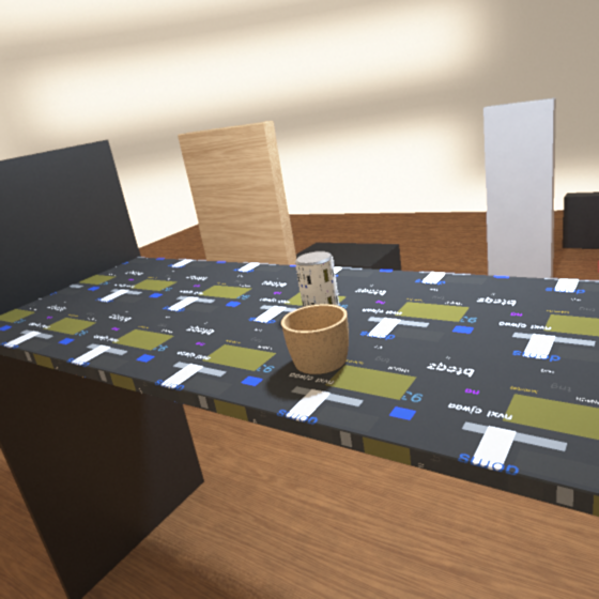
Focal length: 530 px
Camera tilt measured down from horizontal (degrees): 21
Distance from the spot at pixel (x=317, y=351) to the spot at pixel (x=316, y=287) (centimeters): 24
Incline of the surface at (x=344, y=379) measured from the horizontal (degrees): 0
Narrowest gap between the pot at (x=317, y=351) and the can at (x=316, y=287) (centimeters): 13
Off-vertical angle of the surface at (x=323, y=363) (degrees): 12
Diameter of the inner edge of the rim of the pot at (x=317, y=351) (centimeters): 10
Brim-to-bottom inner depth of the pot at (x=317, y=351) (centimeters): 7
